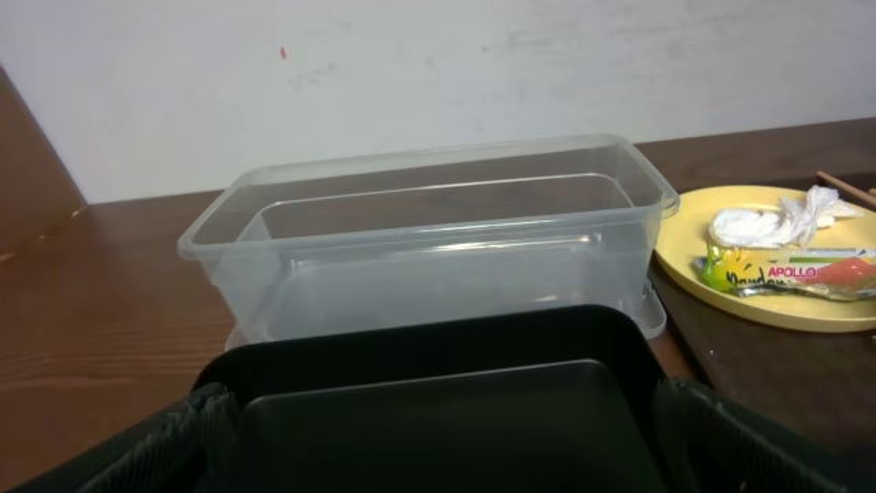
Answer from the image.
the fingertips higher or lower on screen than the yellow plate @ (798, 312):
lower
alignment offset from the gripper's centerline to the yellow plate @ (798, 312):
right: 25 centimeters; down: 10 centimeters
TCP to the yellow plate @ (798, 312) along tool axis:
18 centimeters
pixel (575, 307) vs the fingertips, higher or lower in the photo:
higher
